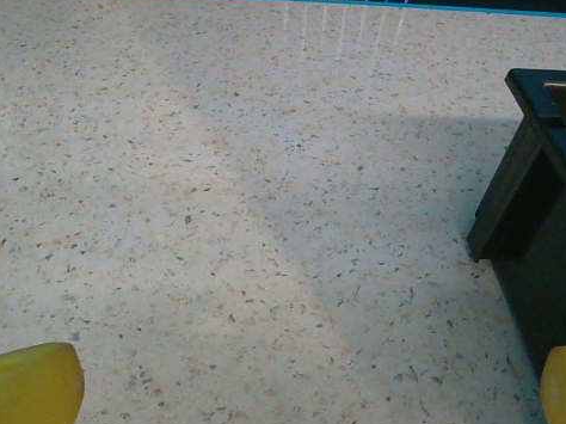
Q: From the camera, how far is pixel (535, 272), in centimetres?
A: 17.3
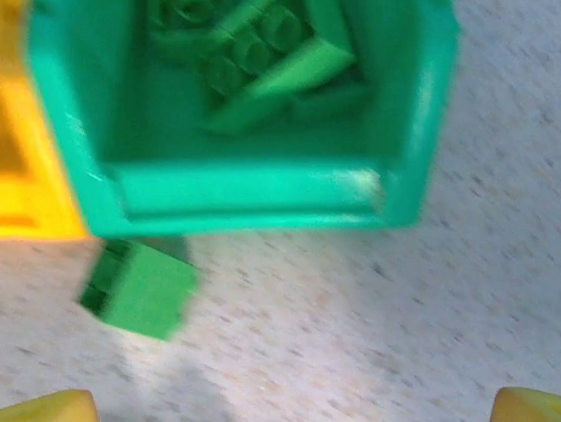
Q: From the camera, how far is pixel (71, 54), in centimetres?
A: 14.1
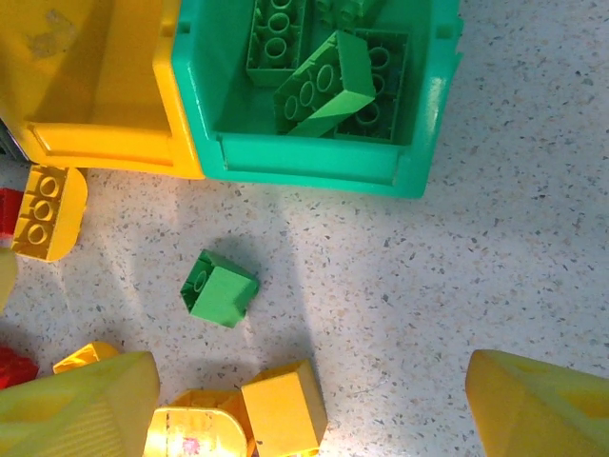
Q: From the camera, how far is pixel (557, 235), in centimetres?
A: 19.9
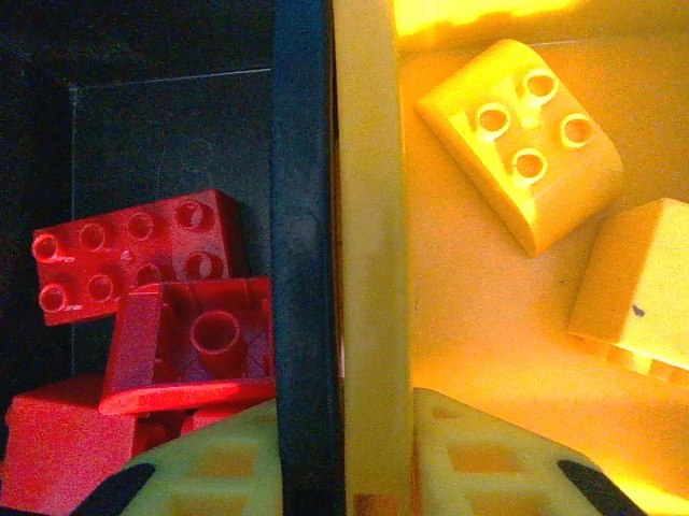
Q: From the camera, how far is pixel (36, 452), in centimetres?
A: 11.9
